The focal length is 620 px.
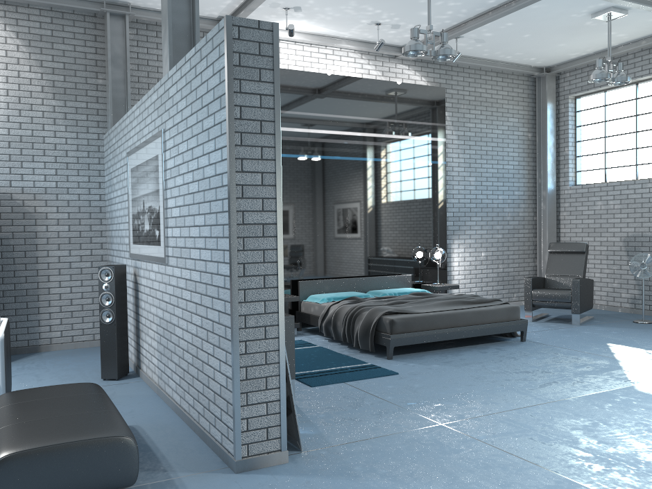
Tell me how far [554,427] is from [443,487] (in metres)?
1.30

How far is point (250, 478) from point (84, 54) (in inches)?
226

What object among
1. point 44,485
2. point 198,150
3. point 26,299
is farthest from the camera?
point 26,299

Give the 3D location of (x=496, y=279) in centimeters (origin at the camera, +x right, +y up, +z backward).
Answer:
(283, -59, -1022)

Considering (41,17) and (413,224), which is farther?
(413,224)

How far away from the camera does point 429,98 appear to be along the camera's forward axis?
9.35 metres

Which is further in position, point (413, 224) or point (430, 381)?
point (413, 224)

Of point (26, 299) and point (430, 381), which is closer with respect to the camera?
point (430, 381)

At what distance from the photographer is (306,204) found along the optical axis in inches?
331

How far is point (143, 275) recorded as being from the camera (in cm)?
549

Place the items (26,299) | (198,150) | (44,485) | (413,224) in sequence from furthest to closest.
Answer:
1. (413,224)
2. (26,299)
3. (198,150)
4. (44,485)

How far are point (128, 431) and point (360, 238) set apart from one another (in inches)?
234

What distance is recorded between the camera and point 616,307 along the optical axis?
9532 millimetres

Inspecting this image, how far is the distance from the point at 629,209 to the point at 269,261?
766 centimetres

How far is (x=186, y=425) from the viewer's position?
4239mm

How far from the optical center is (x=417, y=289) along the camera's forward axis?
8610mm

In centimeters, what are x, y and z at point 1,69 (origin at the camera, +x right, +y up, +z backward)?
(-359, 193, -680)

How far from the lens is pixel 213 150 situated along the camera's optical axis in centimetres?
360

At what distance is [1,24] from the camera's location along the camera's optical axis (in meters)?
6.80

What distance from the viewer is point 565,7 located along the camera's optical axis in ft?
24.8

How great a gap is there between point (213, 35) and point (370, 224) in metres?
5.58

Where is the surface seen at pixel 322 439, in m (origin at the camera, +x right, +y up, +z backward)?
(-0.02, -1.24, -3.91)

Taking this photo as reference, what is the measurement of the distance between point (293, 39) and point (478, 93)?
342 cm
